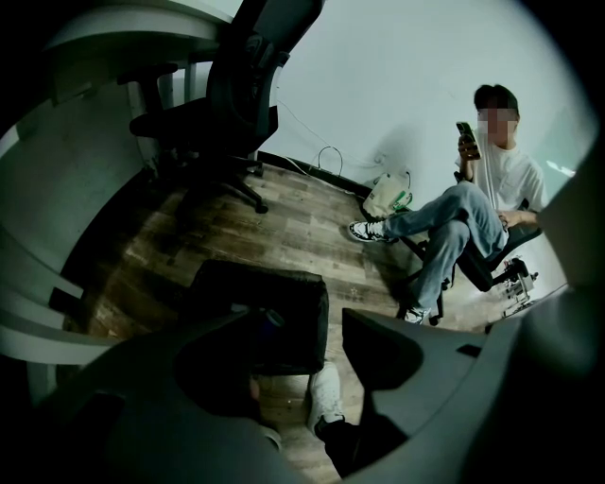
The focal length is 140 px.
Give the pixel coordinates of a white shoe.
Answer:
(324, 398)

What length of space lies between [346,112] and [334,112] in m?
0.078

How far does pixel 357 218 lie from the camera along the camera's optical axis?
3.269 ft

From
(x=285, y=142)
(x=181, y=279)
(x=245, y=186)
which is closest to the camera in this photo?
(x=181, y=279)

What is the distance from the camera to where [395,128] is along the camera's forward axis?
708 millimetres

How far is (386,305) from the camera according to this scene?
0.666 meters

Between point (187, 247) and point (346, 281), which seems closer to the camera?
point (187, 247)

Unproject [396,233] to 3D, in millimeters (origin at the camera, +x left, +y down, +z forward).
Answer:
(-453, -37, 617)

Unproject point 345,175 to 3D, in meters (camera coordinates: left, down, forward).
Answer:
(-0.348, -0.536, 1.070)

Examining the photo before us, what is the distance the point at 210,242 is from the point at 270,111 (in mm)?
604

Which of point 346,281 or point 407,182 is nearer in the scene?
point 346,281

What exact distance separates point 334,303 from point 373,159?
103.1 centimetres

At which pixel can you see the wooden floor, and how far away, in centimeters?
(302, 227), 78.9 centimeters

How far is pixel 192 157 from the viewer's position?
83.8 centimetres

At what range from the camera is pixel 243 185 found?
0.662 metres

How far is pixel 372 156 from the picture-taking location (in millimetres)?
907

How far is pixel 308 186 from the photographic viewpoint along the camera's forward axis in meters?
1.030

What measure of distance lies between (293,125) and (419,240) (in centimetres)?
144.9

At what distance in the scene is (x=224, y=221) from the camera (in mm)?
662
